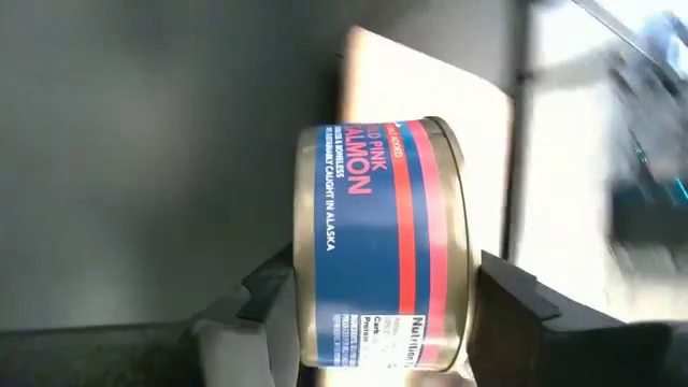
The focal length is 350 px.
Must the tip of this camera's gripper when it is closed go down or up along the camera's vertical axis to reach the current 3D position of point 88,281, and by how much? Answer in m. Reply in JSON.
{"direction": "down", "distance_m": 0.041}

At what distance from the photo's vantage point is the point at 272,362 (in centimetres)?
6.3

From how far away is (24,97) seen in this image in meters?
0.225

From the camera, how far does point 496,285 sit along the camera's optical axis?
0.075 metres

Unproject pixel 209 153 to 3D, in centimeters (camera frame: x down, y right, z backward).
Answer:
(-3.4, -11.5, -28.3)

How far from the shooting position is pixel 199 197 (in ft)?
0.917

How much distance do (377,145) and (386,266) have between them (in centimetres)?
3.3

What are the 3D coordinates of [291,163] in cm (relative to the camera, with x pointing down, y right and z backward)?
(-2.9, -5.4, -32.0)

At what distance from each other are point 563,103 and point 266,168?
0.493 metres

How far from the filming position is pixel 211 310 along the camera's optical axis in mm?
64

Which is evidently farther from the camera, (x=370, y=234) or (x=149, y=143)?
(x=149, y=143)

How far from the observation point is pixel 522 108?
48.2cm

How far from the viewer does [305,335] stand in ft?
0.280

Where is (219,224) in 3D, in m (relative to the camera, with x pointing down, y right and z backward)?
(0.023, -0.108, -0.287)

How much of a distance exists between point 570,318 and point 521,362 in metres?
0.013

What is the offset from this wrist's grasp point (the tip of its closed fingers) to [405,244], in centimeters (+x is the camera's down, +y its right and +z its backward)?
(-0.7, 0.2, 2.7)

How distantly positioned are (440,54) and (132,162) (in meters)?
0.344

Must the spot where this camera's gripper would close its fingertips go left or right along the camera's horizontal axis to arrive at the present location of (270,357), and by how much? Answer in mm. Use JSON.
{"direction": "left", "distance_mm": 25}

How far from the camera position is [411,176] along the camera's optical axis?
0.287ft

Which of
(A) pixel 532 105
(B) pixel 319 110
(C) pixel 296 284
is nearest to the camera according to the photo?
(C) pixel 296 284

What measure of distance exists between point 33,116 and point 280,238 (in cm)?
19.1

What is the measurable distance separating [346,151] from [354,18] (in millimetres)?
310

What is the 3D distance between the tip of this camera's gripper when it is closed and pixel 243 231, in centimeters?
21.4

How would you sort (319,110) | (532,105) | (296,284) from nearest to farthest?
(296,284)
(319,110)
(532,105)

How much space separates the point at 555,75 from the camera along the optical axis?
539 millimetres

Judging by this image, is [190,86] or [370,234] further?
[190,86]
